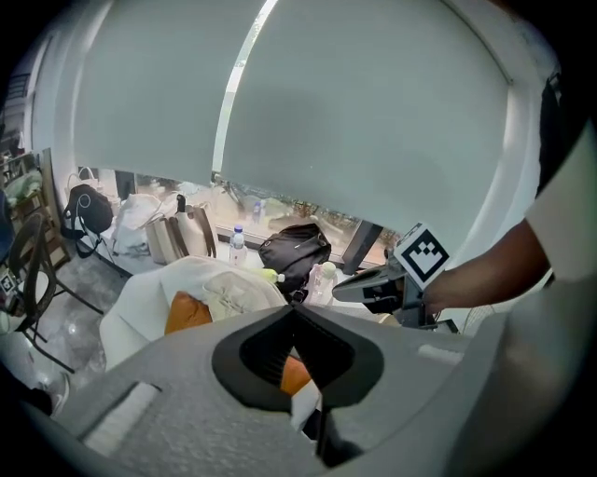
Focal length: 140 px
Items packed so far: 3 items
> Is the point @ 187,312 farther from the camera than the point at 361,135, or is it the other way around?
Between the point @ 187,312 and the point at 361,135, the one lying at greater depth is the point at 361,135.
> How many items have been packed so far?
So far, 3 items have been packed.
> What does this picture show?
It shows a wide, rounded view over a dark gripper toward bags and bottles along a window with pale blinds, with someone's arm reaching in from the right.
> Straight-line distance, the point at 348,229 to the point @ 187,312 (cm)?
The distance from the point at 348,229 to the point @ 187,312 is 101.5 centimeters.
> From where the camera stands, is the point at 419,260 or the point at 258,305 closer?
Of the point at 258,305 and the point at 419,260, the one nearer the lens is the point at 419,260.
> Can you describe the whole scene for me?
Large grey-green blinds cover most of a window, and bags, bottles and other belongings are gathered along the ledge below it. A black gripper sits at the bottom of the view, with a white container holding something orange-brown just beyond it. On the right an arm reaches in beside a device with a black-and-white square marker, and there are chairs on the left.
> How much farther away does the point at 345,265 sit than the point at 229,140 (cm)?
Behind the point at 229,140, at a greater camera distance, sits the point at 345,265, by 41.8 centimeters.
